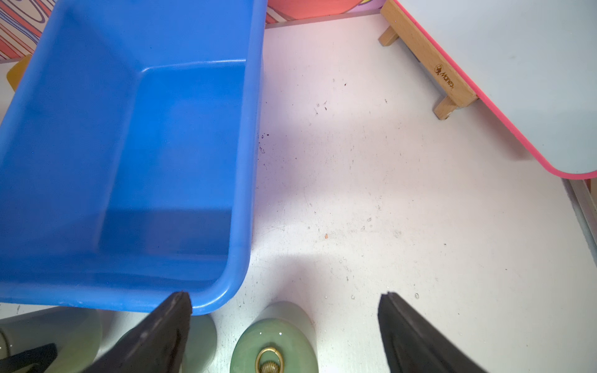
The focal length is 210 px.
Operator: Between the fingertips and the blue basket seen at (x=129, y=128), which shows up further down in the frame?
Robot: the fingertips
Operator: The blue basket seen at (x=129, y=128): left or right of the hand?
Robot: left
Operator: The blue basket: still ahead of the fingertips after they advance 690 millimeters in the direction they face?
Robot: no
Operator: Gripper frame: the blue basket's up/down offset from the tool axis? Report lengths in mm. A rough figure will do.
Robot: up: 6
